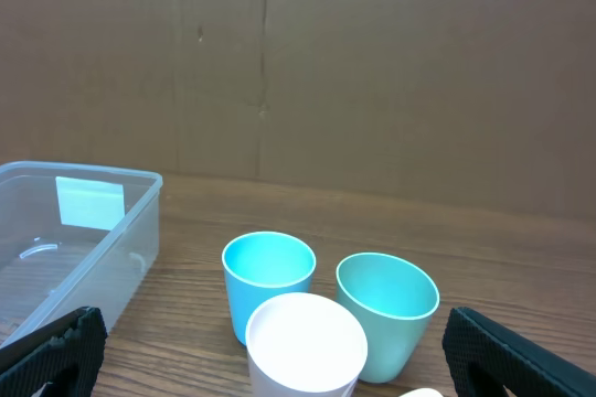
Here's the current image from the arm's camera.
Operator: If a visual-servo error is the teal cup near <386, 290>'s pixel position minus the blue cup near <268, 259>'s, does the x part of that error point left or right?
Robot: Right
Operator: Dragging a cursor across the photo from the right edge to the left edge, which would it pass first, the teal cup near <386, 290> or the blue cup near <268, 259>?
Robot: The teal cup
